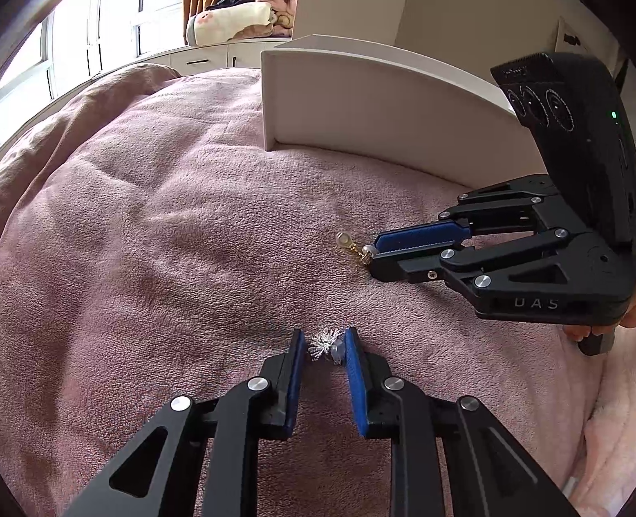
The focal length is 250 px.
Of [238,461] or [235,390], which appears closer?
[238,461]

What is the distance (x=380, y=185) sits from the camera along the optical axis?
0.630 feet

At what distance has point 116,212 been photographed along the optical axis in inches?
5.24

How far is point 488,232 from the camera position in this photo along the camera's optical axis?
5.02 inches

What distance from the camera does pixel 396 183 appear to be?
0.648 feet

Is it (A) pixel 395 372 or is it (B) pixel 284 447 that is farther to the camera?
(A) pixel 395 372

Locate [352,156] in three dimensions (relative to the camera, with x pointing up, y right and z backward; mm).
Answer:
(93, 31, -215)

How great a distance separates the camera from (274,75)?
15.9 cm

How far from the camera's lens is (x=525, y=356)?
0.11 metres

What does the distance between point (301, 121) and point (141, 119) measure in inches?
7.49

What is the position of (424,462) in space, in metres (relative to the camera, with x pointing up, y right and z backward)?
(-0.049, 0.026, -0.042)

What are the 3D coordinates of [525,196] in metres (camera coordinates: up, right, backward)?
(0.042, 0.129, -0.114)

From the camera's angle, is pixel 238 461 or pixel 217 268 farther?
pixel 217 268

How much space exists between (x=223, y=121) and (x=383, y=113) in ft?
0.55

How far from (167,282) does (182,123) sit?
19.6cm

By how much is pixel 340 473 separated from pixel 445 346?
0.09 m

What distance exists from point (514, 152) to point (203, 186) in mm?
266

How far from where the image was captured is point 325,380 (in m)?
0.10

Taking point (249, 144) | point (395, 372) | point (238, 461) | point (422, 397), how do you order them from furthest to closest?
point (249, 144), point (395, 372), point (422, 397), point (238, 461)

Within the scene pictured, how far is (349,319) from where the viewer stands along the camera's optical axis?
0.404 feet

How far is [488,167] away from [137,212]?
11.76 inches

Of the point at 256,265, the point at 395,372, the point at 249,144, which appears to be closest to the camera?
the point at 395,372

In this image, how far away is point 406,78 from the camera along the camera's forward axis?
0.14 m
